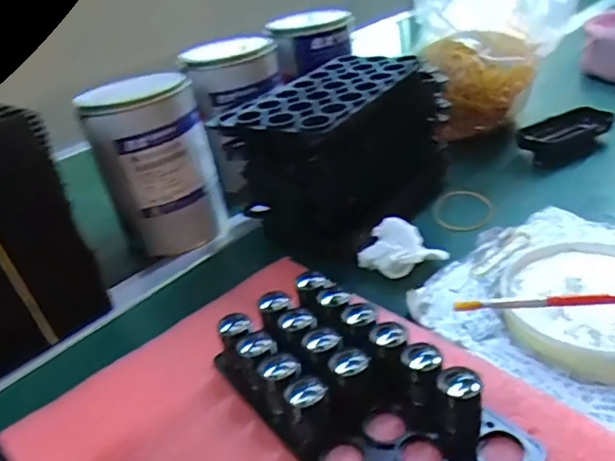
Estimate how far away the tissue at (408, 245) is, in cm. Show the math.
Endpoints: (384, 219), (448, 259)
Physical span ≈ 6.2 cm
Span in pixels = sqrt((448 - 384)^2 + (259 - 219)^2) = 75 px
Focal length ≈ 540 px
Distance from the camera = focal length * physical span / span in pixels = 540 * 6.2 / 75 = 44.6 cm
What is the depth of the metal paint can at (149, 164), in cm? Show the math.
Endpoints: (128, 78), (181, 253)
Physical span ≈ 18.2 cm
Span in pixels = sqrt((181 - 128)^2 + (253 - 78)^2) = 183 px
Distance from the camera = focal length * physical span / span in pixels = 540 * 18.2 / 183 = 53.7 cm
